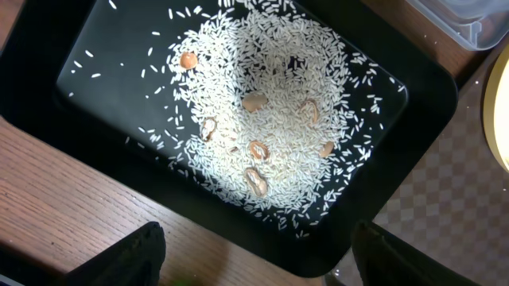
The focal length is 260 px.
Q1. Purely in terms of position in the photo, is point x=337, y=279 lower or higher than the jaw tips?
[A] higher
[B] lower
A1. B

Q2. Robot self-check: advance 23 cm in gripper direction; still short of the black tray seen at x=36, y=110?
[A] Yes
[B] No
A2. B

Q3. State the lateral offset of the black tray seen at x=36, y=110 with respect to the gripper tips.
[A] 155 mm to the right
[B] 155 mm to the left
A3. B

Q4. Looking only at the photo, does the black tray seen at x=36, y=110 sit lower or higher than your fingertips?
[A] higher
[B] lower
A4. A

